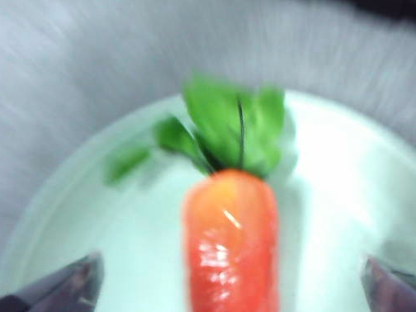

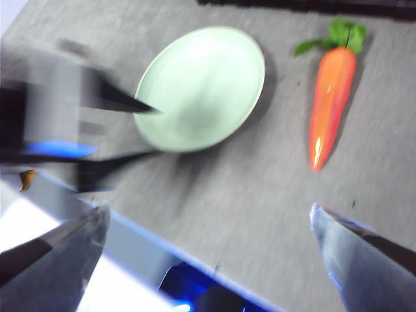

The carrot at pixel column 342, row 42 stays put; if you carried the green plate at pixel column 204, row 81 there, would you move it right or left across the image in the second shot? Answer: Right.
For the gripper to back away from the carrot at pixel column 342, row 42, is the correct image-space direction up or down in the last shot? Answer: Down.
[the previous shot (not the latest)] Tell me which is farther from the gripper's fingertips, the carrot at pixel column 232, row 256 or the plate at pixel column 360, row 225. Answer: The plate.
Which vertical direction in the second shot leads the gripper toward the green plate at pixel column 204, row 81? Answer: Up.
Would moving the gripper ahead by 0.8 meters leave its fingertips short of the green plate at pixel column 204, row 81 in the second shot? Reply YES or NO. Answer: NO.
